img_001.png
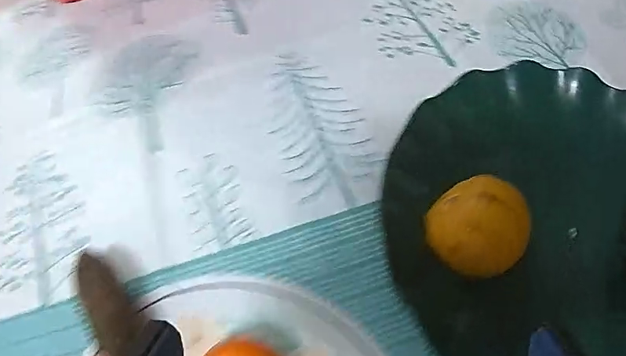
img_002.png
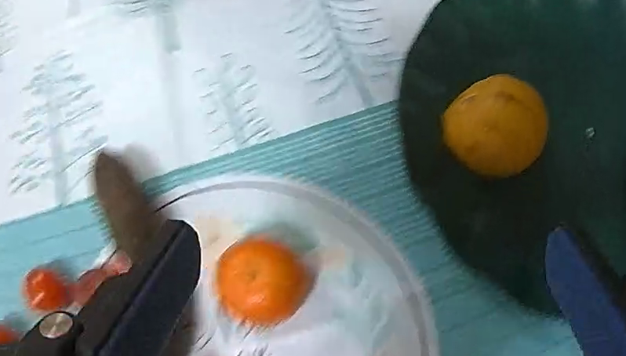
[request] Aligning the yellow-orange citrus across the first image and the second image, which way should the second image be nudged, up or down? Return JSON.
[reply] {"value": "down"}
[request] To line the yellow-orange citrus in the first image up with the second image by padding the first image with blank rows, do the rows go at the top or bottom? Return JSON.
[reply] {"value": "bottom"}
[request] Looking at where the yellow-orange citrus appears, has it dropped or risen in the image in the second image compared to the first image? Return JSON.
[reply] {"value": "risen"}
